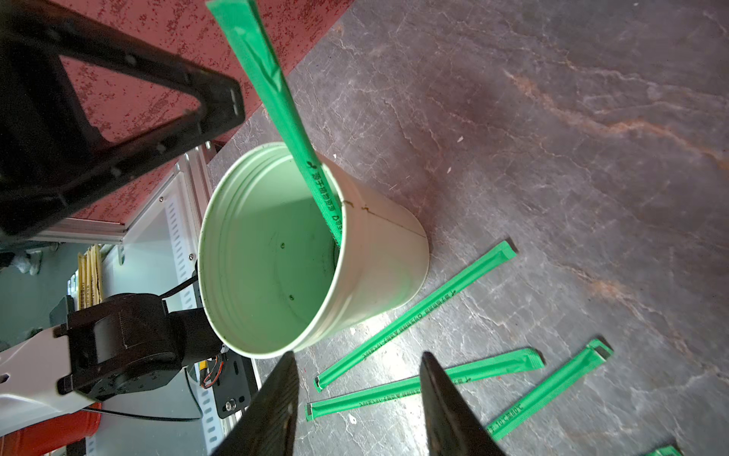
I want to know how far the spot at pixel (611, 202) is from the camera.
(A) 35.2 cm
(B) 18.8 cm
B
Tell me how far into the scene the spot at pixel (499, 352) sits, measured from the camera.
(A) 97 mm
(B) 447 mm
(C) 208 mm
C
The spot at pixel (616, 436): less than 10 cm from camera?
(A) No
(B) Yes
A
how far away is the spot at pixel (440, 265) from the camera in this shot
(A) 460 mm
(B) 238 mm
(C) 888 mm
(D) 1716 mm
B
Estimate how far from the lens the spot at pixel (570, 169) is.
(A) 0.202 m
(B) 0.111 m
A
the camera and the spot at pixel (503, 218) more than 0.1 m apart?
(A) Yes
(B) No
A
